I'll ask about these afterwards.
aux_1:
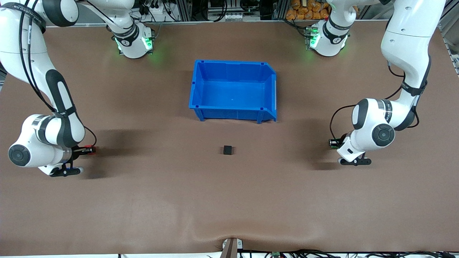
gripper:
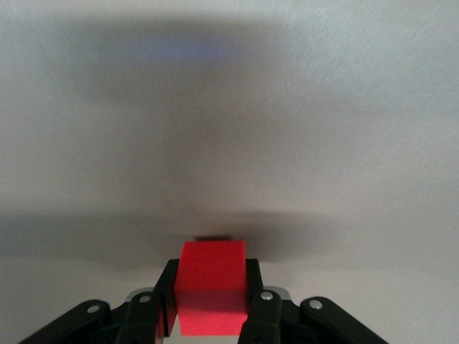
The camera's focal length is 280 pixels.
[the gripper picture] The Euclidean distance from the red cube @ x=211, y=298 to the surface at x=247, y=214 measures 4.8 centimetres.
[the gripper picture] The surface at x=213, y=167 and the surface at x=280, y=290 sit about 9.0 centimetres from each other.
